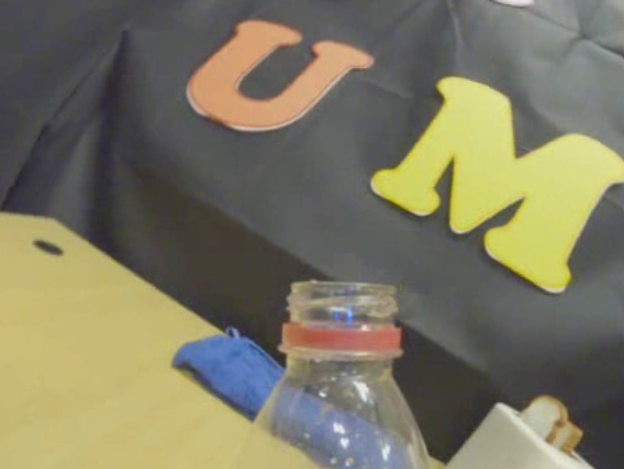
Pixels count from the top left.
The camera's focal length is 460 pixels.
Q1. Quick one: how much further out is the spot at pixel (348, 169) than the spot at pixel (531, 217), in centimetres?
A1. Around 10.2 centimeters.

Q2. Which is the more distant of the spot at pixel (482, 440) and the spot at pixel (178, 327)?
A2. The spot at pixel (178, 327).

Q3. Under 20 centimeters from the camera, the spot at pixel (0, 370)? (Y/N)
A3. N.

